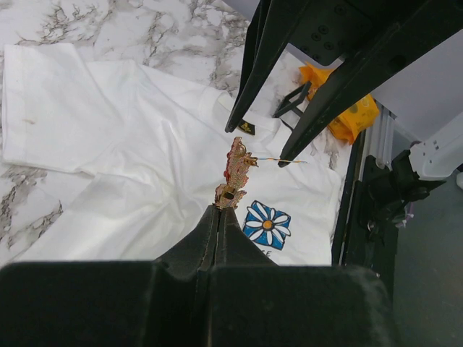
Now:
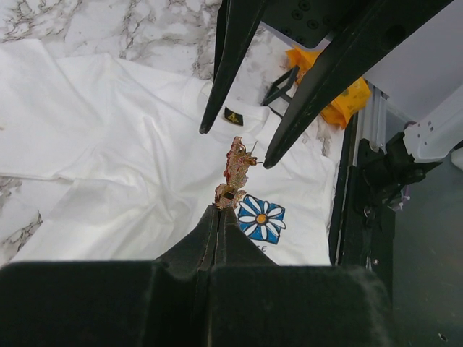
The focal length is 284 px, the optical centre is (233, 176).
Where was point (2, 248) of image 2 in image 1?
[25, 233]
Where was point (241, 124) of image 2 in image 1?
[253, 134]
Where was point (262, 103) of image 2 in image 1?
[273, 115]
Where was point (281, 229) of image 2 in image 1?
[286, 236]
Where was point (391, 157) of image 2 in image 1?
[396, 174]
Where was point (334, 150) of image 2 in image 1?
[341, 164]
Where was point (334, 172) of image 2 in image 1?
[340, 185]
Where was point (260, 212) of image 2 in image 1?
[267, 219]
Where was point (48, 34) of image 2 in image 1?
[79, 39]
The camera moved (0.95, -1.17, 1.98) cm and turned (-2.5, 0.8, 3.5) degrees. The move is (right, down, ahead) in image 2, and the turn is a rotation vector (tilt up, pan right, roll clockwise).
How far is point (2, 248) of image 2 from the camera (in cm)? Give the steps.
In image 1: (25, 233)
Lens distortion: small
With the camera's turn undone = (25, 233) rotated by (2.5, -0.8, -3.5) degrees = (24, 233)
Shift in x = 24 − 2 = 22 px
Pixels from centre = 24 − 233 = -209 px
Depth = (focal length × move right − pixels from centre × move ahead) ÷ shift = (284 × 0.95 − (-209) × 1.98) ÷ 22 = (269.8 − (-413.82)) ÷ 22 = 683.62 ÷ 22 = 31.1 cm
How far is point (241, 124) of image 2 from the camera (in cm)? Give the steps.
In image 1: (253, 134)
Lens distortion: small
With the camera's turn undone = (253, 134) rotated by (2.5, -0.8, -3.5) degrees = (246, 120)
Shift in x = 246 − 241 = 5 px, too small to triangulate
Estimated depth ≈ 52.0 cm
